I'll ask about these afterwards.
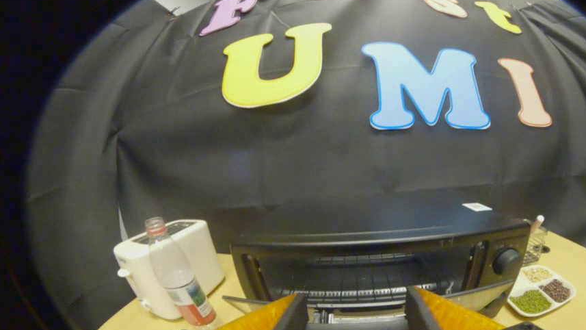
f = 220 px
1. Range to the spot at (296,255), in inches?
7.4
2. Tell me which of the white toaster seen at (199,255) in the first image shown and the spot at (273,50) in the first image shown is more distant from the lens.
spot at (273,50) in the first image shown
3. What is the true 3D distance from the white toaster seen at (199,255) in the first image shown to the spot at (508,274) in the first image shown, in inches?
19.7
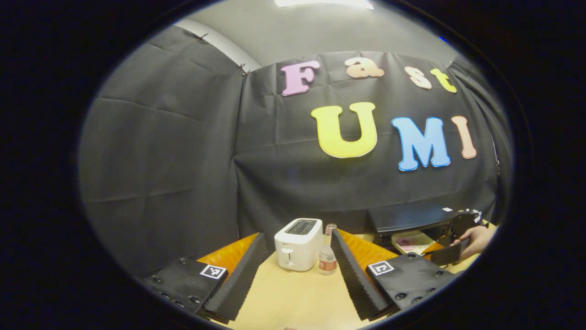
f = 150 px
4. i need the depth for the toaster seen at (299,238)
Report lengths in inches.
16.0
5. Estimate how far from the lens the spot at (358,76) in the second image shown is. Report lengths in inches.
28.1
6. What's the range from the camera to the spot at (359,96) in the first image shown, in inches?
20.5
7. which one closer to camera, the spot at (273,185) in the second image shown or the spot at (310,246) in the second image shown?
spot at (310,246) in the second image shown
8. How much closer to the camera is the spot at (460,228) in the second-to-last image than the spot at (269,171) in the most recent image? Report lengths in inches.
25.9
